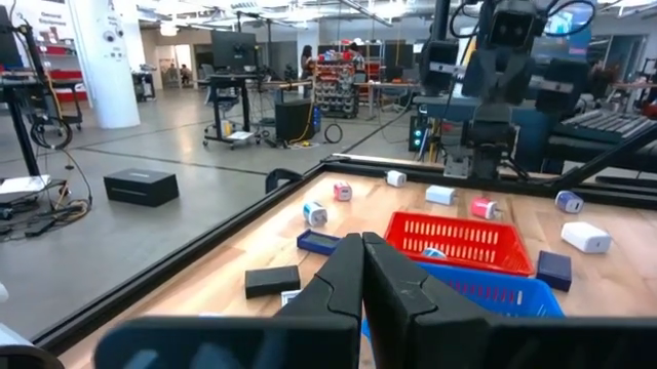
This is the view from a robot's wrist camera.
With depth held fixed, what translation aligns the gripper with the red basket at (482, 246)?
Right 19 centimetres, down 16 centimetres.
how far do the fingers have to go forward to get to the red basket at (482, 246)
About 28 centimetres.
